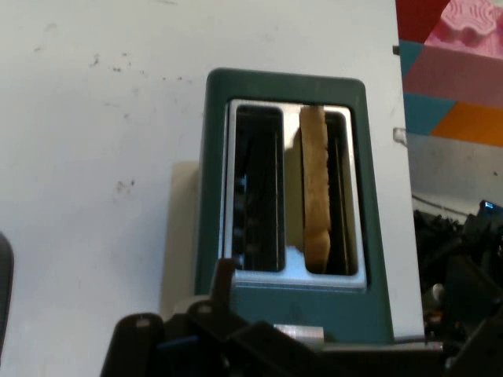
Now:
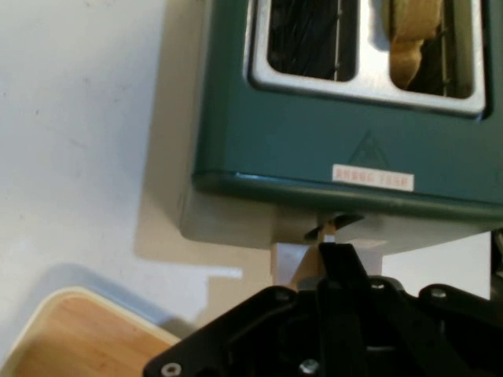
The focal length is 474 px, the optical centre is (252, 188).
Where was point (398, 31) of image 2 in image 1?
[306, 241]
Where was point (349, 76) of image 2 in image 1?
[281, 267]
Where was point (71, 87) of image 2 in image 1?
[104, 262]
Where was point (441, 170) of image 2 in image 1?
[341, 324]
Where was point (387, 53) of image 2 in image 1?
[303, 251]
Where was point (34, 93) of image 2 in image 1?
[78, 269]
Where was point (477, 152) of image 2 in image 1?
[363, 310]
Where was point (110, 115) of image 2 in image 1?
[132, 280]
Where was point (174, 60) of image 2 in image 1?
[177, 235]
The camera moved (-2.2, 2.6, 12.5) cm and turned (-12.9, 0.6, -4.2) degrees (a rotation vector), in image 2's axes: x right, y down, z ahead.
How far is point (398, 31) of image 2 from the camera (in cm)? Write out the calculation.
Match in image 1: (306, 241)
Lens distortion: small
With the camera's turn undone = (306, 241) rotated by (12.9, -0.6, 4.2) degrees = (301, 138)
Shift in y = 138 - 31 = 107 px
Pixels from centre = 138 - 188 = -50 px
Depth = (focal length * move down - pixels from centre * move ahead) / shift = (474 * 2.6 - (-50) * 12.5) / 107 = (1232.4 - (-625)) / 107 = 1857.4 / 107 = 17.4 cm
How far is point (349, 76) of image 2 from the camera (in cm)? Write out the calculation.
Match in image 1: (281, 267)
Lens distortion: small
With the camera's turn undone = (281, 267) rotated by (12.9, -0.6, 4.2) degrees = (274, 161)
Shift in y = 161 - 76 = 85 px
Pixels from centre = 161 - 188 = -27 px
Depth = (focal length * move down - pixels from centre * move ahead) / shift = (474 * 2.6 - (-27) * 12.5) / 85 = (1232.4 - (-337.5)) / 85 = 1569.9 / 85 = 18.5 cm
